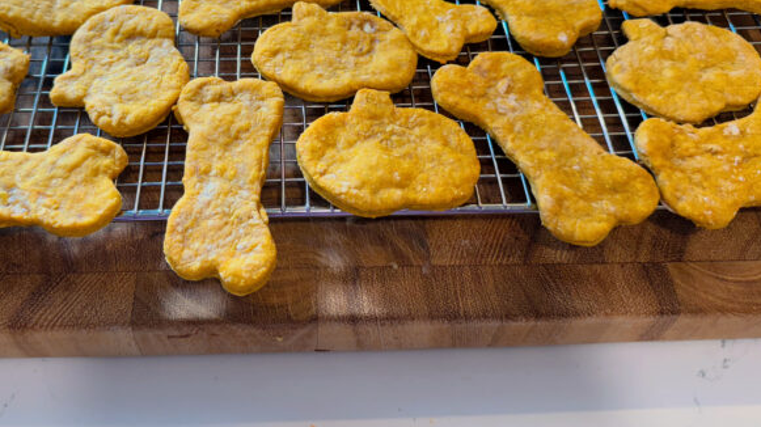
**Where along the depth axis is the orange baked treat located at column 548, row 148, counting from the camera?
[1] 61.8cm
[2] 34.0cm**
2

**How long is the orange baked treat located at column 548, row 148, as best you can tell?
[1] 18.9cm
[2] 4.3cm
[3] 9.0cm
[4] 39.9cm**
3

